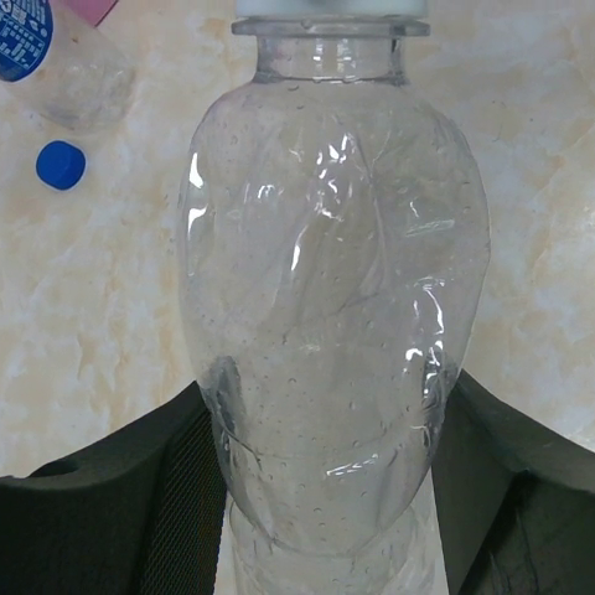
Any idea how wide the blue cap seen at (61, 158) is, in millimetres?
roughly 29mm
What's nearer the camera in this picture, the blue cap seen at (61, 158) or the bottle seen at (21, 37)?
the bottle
